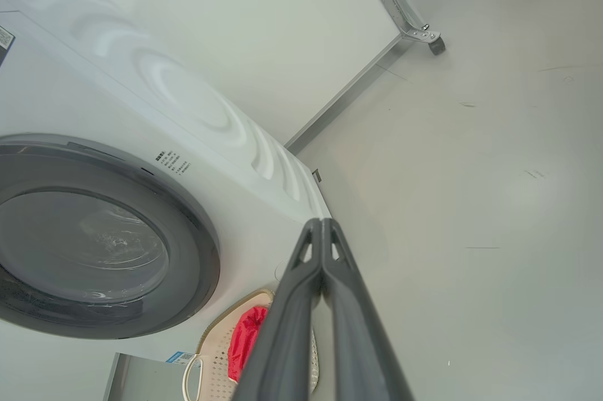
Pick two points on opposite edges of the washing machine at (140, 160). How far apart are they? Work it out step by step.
True size ~ 73.1 cm
Edge pixels: (140, 29), (140, 356)
Size in the image = 356 - 29 = 327 px
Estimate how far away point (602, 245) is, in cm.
31.7
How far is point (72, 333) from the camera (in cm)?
54.4
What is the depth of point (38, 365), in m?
0.932
